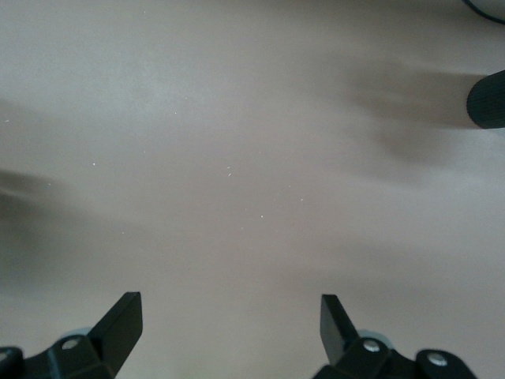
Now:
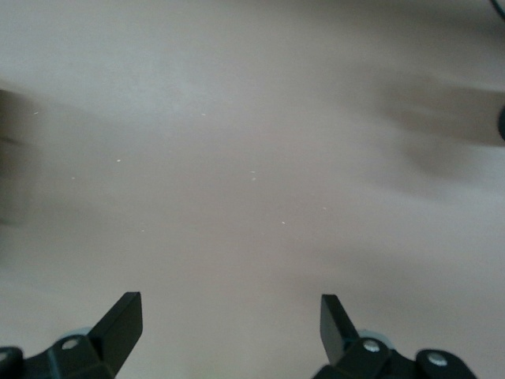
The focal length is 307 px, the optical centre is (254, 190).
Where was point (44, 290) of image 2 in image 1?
[28, 298]
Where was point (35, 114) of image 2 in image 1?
[6, 121]
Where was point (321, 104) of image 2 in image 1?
[292, 96]
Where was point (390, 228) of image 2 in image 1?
[368, 216]
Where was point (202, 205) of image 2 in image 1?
[180, 204]
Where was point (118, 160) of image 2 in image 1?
[94, 164]
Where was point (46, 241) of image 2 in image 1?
[26, 249]
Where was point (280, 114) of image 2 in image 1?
[252, 108]
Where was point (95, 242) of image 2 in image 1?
[76, 247]
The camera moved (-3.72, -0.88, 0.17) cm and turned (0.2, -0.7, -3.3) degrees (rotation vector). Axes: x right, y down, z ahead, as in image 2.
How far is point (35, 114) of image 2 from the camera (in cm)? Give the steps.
Match in image 1: (6, 121)
Lens distortion: small
Without the rotation = (6, 121) rotated by (-0.2, 0.7, 3.3) degrees = (17, 109)
Disparity in x = 17 - 35 = -18 px
Pixels from centre = 17 - 254 = -237 px
Depth = (focal length * move right - pixels from centre * move ahead) / disparity = (307 * (-3.72) - (-237) * 0.17) / (-18) = (-1142.04 - (-40.29)) / (-18) = -1101.75 / (-18) = 61.2 cm
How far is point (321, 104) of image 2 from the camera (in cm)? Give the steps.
Match in image 1: (292, 96)
Lens distortion: small
Without the rotation = (292, 96) rotated by (-0.2, 0.7, 3.3) degrees = (301, 99)
Disparity in x = 301 - 321 = -20 px
Pixels from centre = 301 - 254 = 47 px
Depth = (focal length * move right - pixels from centre * move ahead) / disparity = (307 * (-3.72) - 47 * 0.17) / (-20) = (-1142.04 - 7.99) / (-20) = -1150.03 / (-20) = 57.5 cm
